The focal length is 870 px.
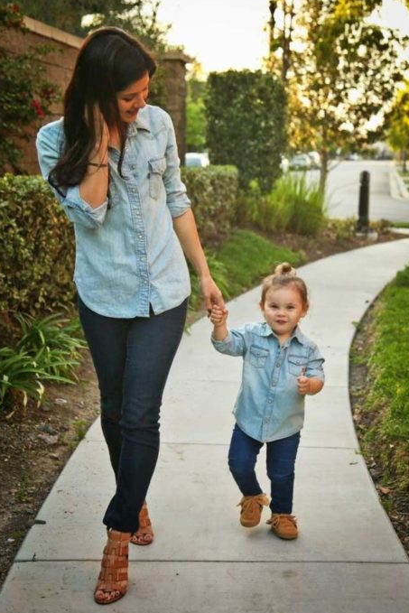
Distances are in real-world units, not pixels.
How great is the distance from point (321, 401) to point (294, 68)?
12.7m

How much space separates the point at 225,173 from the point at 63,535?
27.6 ft

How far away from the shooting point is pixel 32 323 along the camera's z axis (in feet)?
19.0

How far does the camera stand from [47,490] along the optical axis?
162 inches

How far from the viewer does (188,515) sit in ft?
12.2

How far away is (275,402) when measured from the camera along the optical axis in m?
3.43

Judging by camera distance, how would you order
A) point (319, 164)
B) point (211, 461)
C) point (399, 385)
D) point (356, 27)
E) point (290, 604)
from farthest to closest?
point (319, 164) > point (356, 27) > point (399, 385) > point (211, 461) > point (290, 604)

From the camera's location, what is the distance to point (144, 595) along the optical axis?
3.04 metres

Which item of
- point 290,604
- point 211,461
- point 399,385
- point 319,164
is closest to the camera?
point 290,604

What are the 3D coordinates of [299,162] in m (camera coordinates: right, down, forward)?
(2.06, -3.14, 18.85)

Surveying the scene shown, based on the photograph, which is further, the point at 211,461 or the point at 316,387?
the point at 211,461

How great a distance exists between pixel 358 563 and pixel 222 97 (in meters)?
11.0

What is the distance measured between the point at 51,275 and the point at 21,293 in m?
0.65

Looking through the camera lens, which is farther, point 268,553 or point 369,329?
point 369,329

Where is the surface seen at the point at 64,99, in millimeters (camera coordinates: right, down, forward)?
(-468, -691, 2894)

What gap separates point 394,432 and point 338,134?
44.6ft

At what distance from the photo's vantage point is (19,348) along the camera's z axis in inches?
217

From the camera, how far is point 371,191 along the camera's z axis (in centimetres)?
3245

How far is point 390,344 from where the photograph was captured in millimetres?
6335

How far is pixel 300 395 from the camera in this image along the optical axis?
3.46m

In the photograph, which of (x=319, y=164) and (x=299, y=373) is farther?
(x=319, y=164)

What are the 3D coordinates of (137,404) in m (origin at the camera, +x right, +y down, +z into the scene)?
(-0.23, 0.34, 2.99)

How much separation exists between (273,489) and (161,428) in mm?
1458
